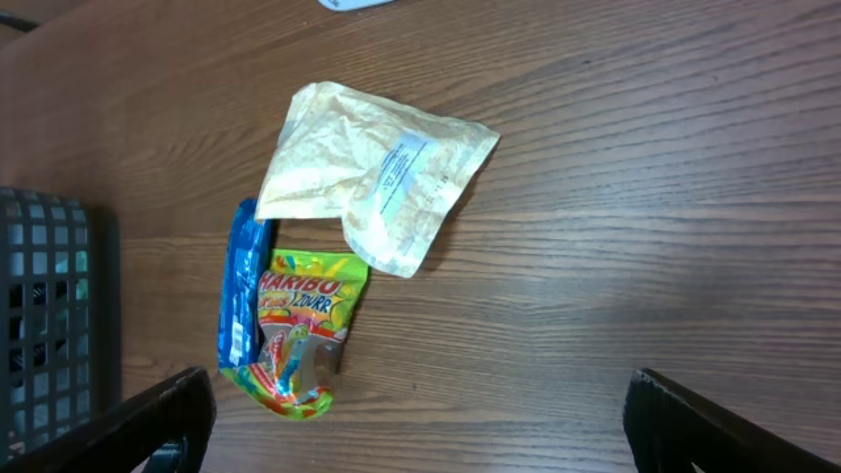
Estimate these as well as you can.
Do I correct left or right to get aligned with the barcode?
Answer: Left
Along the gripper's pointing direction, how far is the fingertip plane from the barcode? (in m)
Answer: 0.304 meters
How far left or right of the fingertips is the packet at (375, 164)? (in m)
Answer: 0.037 meters left
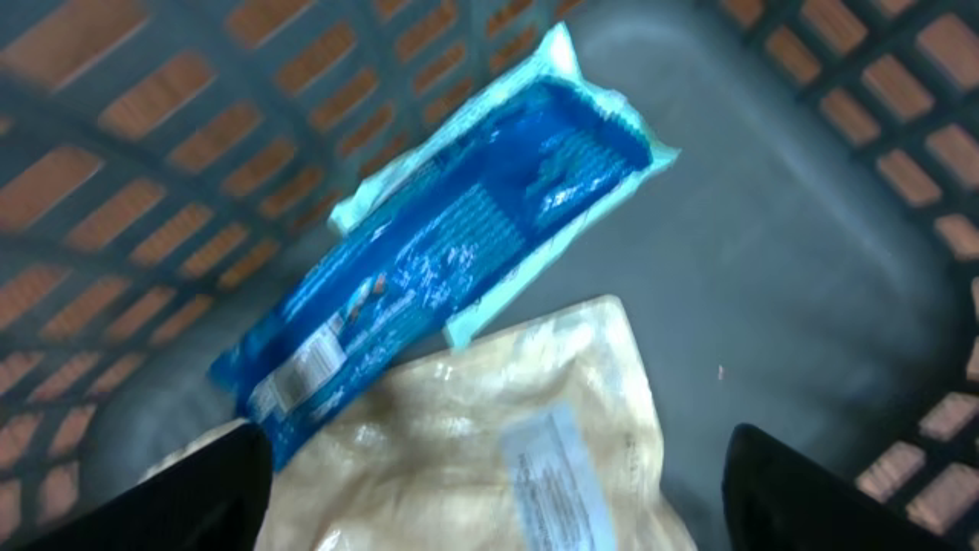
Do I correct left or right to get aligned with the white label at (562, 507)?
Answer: Right
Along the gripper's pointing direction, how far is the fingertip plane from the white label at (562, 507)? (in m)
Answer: 0.057 meters
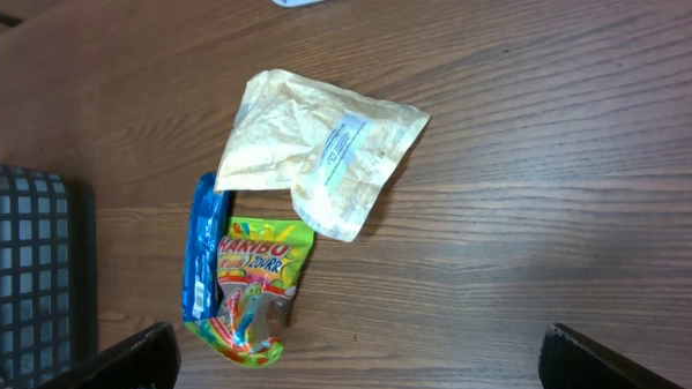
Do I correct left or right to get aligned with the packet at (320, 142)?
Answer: Left
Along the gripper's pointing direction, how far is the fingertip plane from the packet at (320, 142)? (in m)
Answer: 0.283 meters
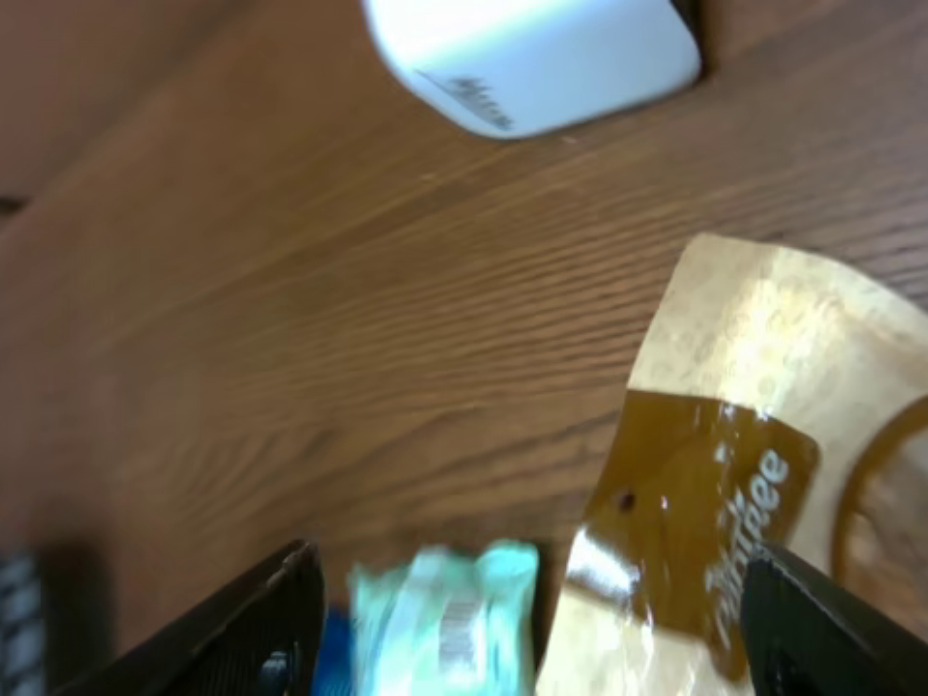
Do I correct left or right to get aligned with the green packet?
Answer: Left
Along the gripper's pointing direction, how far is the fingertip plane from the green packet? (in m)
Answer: 0.085 meters
